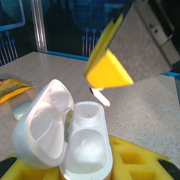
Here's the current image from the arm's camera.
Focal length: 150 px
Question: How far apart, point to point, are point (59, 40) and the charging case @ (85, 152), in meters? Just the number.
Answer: 0.791

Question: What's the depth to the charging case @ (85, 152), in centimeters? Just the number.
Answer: 6.4

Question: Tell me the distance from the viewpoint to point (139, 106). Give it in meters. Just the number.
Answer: 0.427

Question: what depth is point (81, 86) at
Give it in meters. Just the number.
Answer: 0.505

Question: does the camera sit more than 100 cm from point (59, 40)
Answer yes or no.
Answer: no

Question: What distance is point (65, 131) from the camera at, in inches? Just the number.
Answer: 2.7

